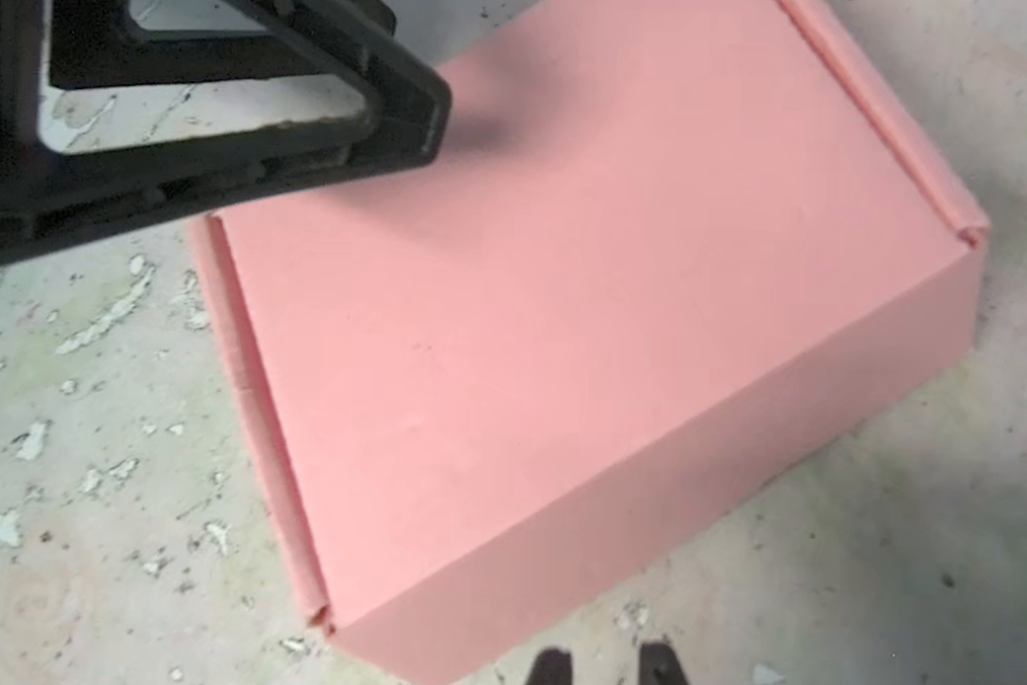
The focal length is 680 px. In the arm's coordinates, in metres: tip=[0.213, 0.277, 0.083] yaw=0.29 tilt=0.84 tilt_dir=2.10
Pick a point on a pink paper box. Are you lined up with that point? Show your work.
Pink paper box: at (542, 340)
Spot straight below the gripper: (668, 627)
Offset right in the image ≈ -0.016 m
Offset up in the image ≈ 0.054 m
Image right, in the arm's axes = (cos(yaw), sin(yaw)) = (cos(0.29), sin(0.29)) = (0.958, 0.286)
Image up, in the arm's axes = (-sin(yaw), cos(yaw)) = (-0.286, 0.958)
Move = offset right · image right + offset up · image up = -0.016 · (0.958, 0.286) + 0.054 · (-0.286, 0.958) = (-0.031, 0.047) m
Target = tip + move = (0.213, 0.277) + (-0.031, 0.047) = (0.182, 0.324) m
Length of the move = √((-0.031)² + 0.047²) = 0.056 m
Lined up (within 0.02 m)? 0.056 ≥ 0.02, so no
